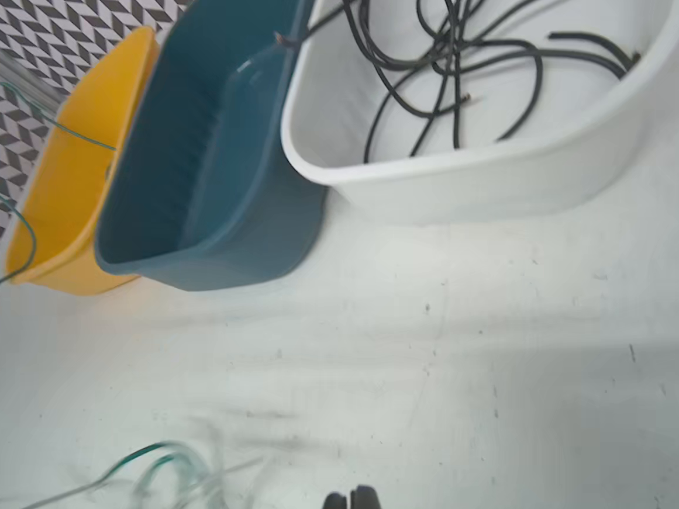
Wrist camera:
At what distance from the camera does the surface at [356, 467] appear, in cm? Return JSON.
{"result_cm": 18.1}
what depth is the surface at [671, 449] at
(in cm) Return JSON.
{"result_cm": 12.4}
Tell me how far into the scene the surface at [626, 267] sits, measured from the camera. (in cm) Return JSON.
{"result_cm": 15.5}
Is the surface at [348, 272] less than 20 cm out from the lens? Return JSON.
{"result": false}
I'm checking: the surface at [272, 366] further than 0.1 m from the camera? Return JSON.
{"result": true}
